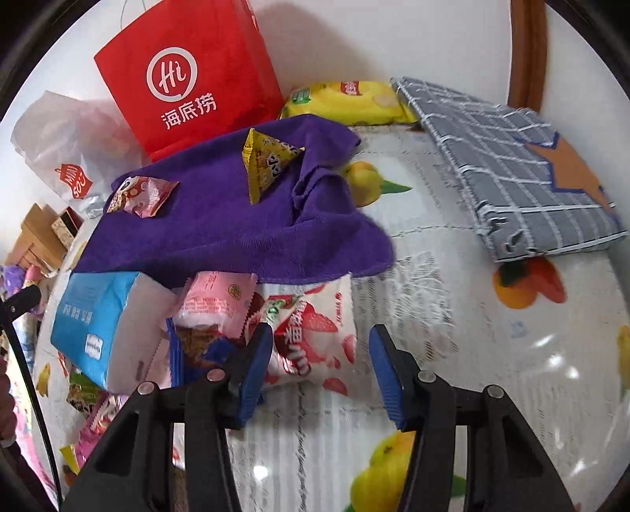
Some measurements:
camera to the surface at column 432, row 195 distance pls 7.7 inches or so.
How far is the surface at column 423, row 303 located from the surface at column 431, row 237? About 2.2 inches, straight-line.
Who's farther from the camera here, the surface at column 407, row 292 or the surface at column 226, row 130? The surface at column 226, row 130 is the more distant one.
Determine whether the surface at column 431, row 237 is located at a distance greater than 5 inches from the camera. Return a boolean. true
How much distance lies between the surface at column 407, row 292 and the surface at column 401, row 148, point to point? About 7.2 inches apart.
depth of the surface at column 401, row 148 Estimated at 9.6 inches.
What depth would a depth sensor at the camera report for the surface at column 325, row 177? It's about 6.9 inches away.
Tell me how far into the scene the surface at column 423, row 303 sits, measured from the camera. Somewhere near 5.7 inches.
